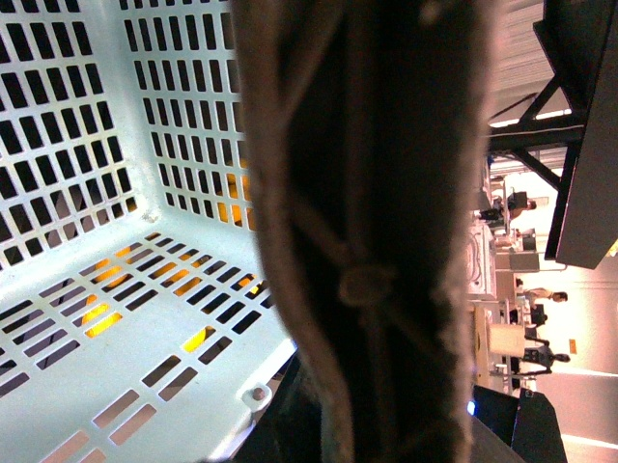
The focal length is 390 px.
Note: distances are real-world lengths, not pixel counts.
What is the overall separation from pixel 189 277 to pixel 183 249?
42mm

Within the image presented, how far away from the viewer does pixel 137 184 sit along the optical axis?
0.333 meters

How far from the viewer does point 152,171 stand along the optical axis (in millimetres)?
333

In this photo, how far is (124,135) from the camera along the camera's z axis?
30.9 cm

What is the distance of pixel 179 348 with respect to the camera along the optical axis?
0.240 metres

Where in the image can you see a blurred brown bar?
(367, 242)

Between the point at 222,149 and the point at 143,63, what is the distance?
8.5cm

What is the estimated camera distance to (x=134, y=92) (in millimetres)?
298

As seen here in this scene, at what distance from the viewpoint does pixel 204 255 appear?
0.313 m

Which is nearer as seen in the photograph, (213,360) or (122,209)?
(213,360)

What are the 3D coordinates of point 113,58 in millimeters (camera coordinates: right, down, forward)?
(-144, -132, 282)

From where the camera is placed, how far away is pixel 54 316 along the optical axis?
261 millimetres

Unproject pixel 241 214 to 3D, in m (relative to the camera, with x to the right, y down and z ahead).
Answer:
(-0.053, -0.018, 0.310)

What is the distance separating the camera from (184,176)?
0.319m

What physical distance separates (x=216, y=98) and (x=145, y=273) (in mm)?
143

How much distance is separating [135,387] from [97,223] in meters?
0.158
